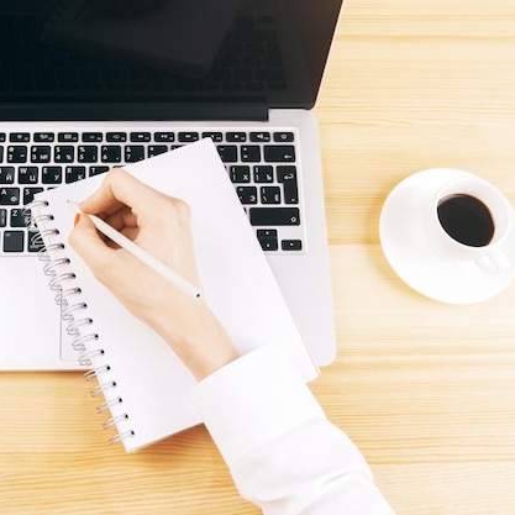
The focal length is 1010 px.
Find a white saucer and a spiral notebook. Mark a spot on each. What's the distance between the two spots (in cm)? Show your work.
White saucer: pixel (424, 258), depth ≈ 81.5 cm
Spiral notebook: pixel (135, 345), depth ≈ 77.6 cm
Gap in the image plane ≈ 24.0 cm
Depth gap = 81.5 - 77.6 = 3.9 cm
Straight-line distance = sqrt(gap in the image plane^2 + depth gap^2) = sqrt(24.0^2 + 3.9^2) = 24.3 cm
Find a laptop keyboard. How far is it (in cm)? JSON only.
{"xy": [95, 153], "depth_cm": 84.8}
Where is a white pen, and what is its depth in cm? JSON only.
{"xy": [141, 255], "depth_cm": 74.3}
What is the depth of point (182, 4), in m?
0.784
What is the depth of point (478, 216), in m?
0.797
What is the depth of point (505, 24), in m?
0.918
